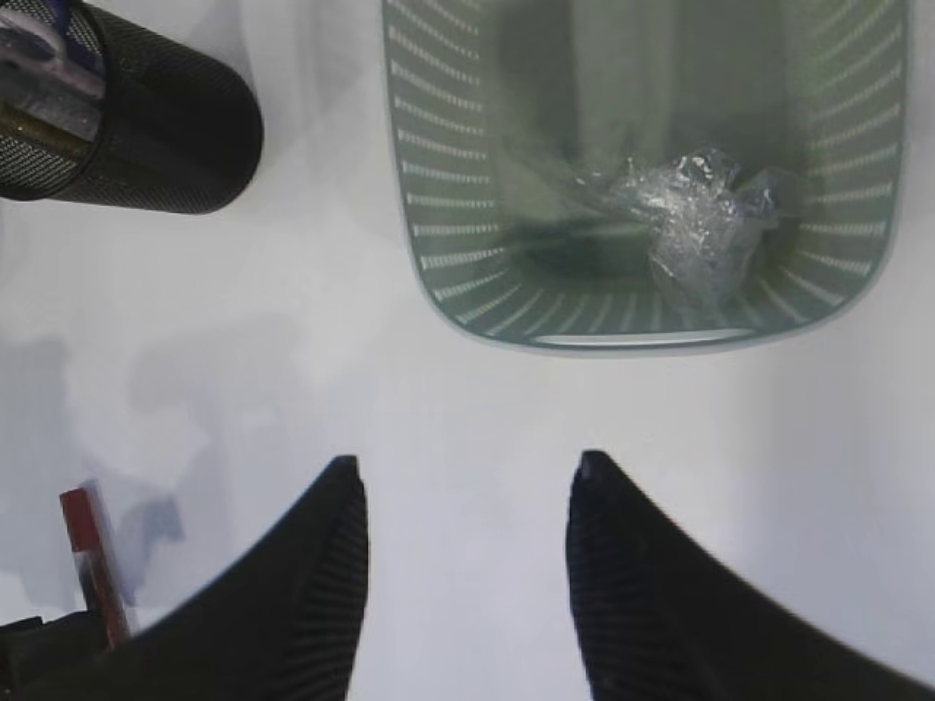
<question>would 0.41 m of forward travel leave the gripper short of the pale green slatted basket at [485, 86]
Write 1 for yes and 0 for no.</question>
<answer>0</answer>
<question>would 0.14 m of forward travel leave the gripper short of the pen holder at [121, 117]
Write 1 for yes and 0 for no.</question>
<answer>1</answer>
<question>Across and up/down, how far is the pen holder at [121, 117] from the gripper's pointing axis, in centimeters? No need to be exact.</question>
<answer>Left 12 cm / up 3 cm.</answer>
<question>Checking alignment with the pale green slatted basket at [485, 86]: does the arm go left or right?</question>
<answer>Right.</answer>
